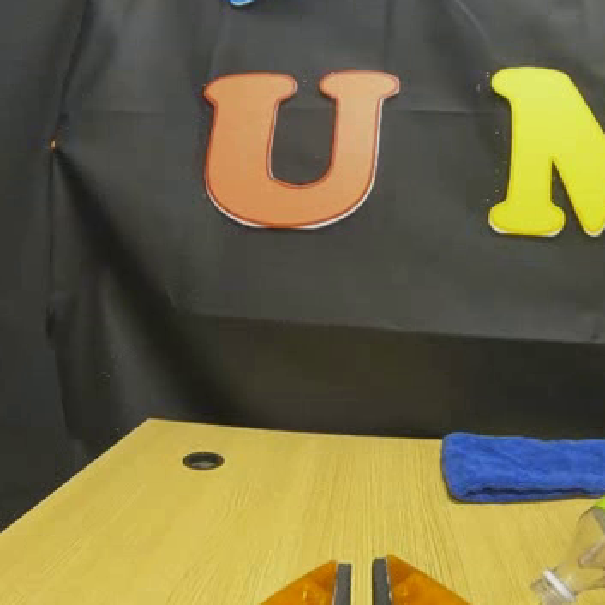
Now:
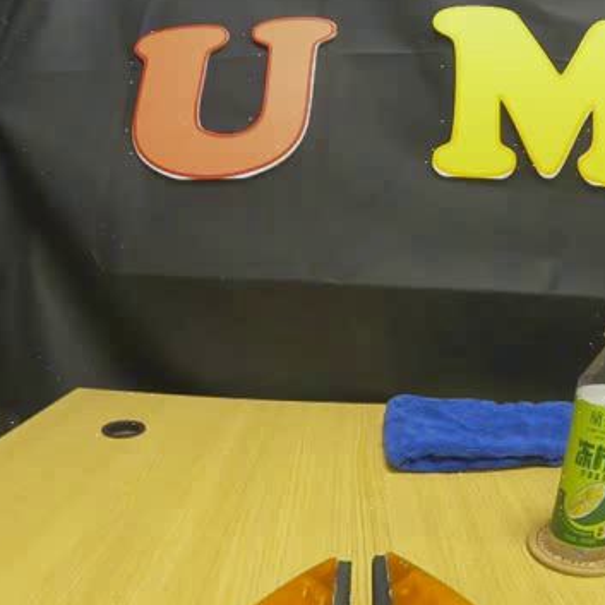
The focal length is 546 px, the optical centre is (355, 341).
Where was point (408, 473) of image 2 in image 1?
[469, 504]
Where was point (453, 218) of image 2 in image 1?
[506, 271]
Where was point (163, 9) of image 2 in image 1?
[230, 53]
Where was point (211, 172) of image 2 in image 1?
[283, 221]
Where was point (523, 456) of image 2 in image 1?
[568, 489]
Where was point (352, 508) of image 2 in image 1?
[419, 535]
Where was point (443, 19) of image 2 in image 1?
[500, 80]
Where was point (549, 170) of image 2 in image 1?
[594, 228]
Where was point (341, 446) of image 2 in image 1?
[405, 479]
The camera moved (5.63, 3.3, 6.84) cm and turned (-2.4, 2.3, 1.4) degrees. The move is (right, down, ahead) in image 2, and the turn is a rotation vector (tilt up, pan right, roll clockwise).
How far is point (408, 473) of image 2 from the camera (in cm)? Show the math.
In image 1: (469, 504)
Lens distortion: too large to triangulate
Depth by eye ≈ 54.7 cm
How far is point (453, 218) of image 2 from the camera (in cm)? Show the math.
In image 1: (506, 271)
Lens distortion: too large to triangulate
Depth by eye ≈ 70.6 cm
